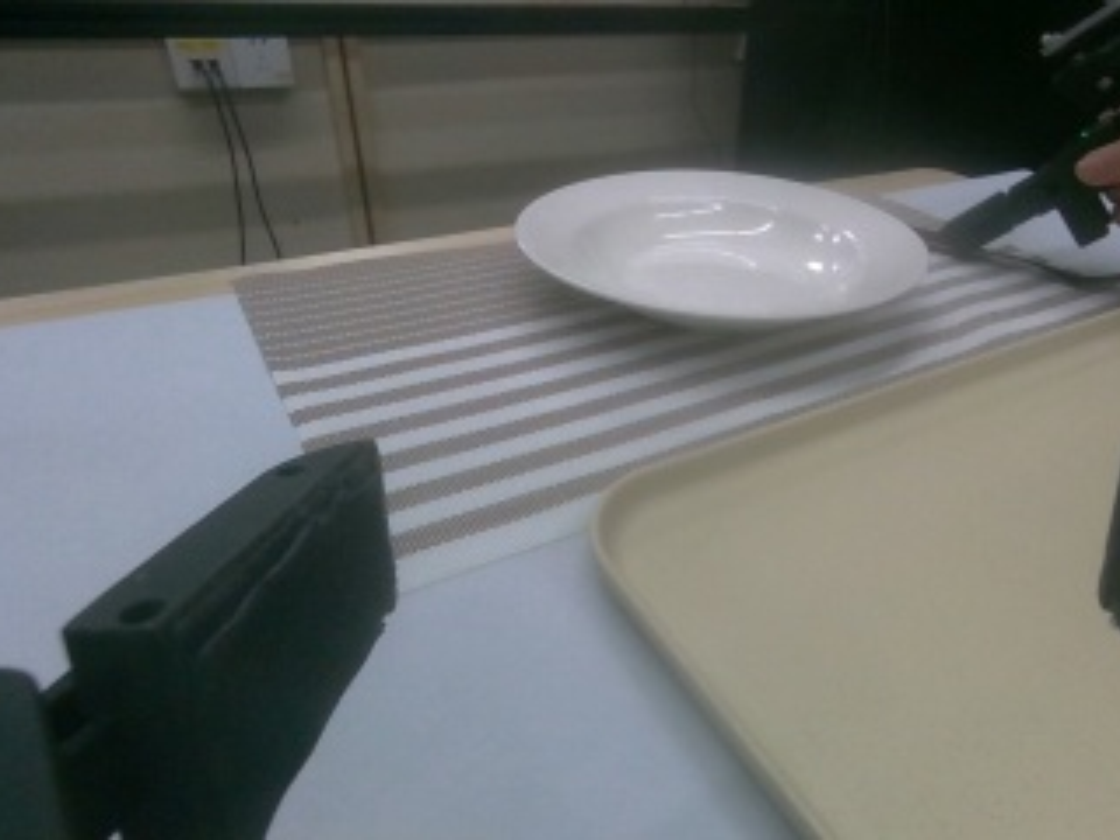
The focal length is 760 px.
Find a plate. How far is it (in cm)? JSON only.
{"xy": [715, 250], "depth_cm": 45.2}
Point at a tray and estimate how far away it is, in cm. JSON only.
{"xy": [852, 561], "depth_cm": 24.1}
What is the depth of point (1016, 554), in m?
0.248
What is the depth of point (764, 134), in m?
1.574
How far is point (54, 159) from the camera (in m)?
1.113
